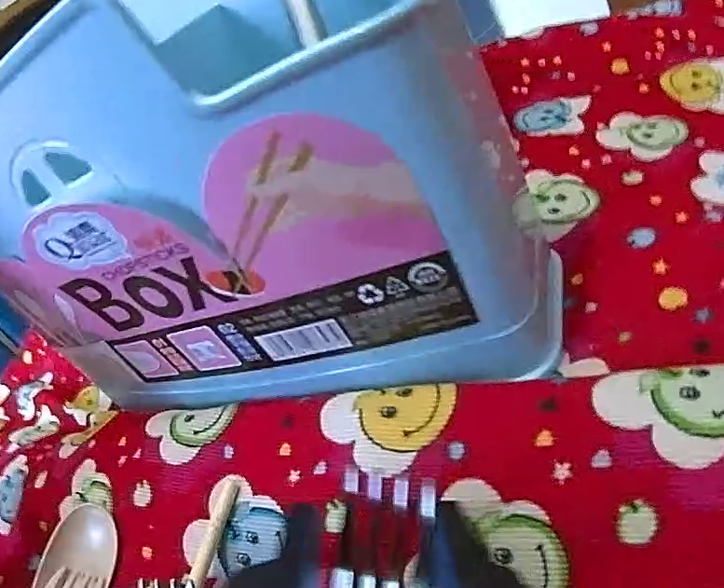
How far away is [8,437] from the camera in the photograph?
0.269 m

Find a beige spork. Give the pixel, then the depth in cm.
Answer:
[68,584], 15.3 cm

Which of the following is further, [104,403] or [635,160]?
[104,403]

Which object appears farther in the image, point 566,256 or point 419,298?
point 566,256

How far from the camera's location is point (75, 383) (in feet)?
0.958

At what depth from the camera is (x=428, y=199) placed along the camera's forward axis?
11.9 cm

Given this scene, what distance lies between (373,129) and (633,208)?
118mm

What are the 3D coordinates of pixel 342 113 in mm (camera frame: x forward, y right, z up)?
(107, -4, 35)

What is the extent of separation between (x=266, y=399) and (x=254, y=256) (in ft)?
0.191

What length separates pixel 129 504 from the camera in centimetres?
16.8

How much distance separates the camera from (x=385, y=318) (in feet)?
0.470

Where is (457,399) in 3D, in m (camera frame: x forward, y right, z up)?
(0.137, 0.024, -0.026)

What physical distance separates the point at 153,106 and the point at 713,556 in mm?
142

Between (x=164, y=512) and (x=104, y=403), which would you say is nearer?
(x=164, y=512)

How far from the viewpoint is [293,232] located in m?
0.129

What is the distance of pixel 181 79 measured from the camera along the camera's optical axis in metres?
0.106

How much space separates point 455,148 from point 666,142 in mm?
135

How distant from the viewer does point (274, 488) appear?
15.1 centimetres
